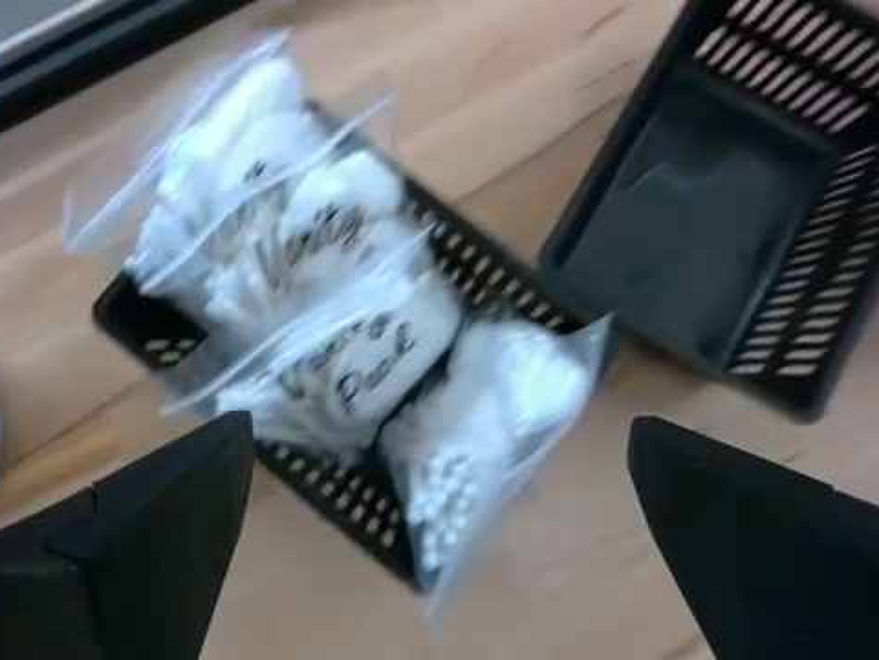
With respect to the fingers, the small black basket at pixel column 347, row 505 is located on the left.
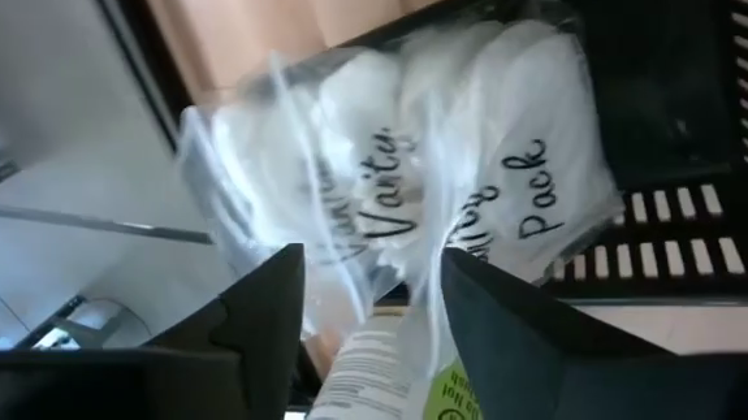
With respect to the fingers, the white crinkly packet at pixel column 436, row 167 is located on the right.
